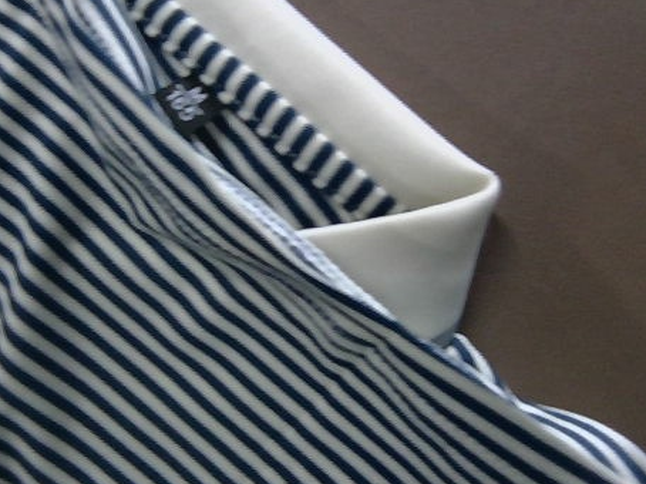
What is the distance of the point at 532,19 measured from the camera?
0.575 feet

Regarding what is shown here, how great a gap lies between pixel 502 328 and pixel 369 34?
8.6 centimetres

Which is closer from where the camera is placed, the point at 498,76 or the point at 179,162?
the point at 179,162

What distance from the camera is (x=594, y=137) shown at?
173mm

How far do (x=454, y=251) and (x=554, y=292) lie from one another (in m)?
0.033

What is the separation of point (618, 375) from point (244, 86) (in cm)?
11.9

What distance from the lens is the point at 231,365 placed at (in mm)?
169

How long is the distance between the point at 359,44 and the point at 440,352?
86 mm

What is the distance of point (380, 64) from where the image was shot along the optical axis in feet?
0.587

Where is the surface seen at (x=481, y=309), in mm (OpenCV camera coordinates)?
(41, 18, 174)

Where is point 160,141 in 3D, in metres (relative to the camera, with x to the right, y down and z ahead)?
(-0.038, -0.024, 0.154)

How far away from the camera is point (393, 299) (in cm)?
15.9

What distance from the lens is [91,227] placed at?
172 millimetres

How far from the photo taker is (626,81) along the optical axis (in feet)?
0.565

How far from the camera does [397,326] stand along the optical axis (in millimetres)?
150

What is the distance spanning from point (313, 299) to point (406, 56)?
7.2 cm

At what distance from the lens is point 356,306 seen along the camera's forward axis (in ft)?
0.494

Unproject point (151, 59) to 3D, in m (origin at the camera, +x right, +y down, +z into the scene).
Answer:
(-0.044, -0.047, 0.168)

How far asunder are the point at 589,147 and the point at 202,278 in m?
0.105
